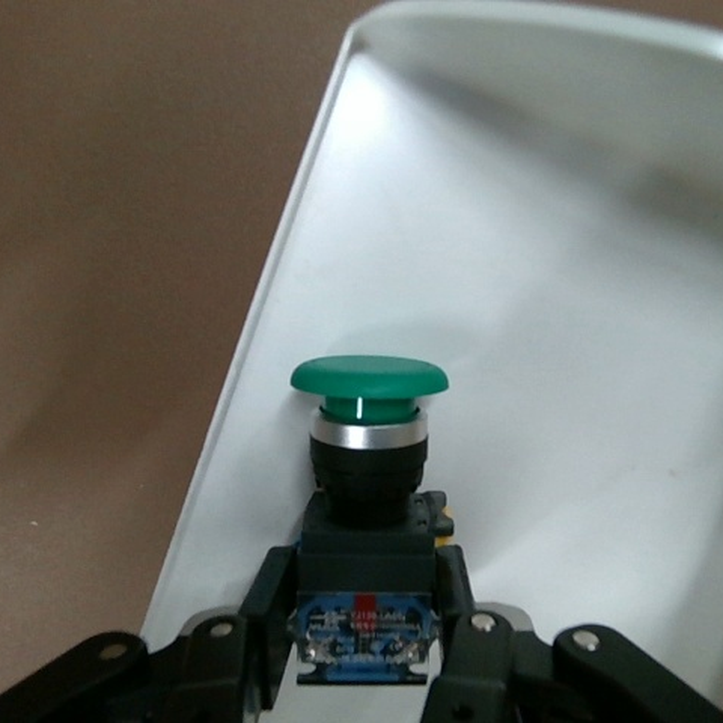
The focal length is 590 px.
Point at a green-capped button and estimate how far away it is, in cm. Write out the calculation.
Pixel: (366, 390)
Edges: (298, 390), (445, 390)
Size in the image = 445 - 298 = 147 px
Real size ~ 3.5 cm
Depth = focal length * real size / size in the image = 590 * 3.5 / 147 = 14.0 cm
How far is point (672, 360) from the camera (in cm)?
19.2
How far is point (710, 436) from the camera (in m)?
0.194
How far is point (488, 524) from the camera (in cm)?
19.9
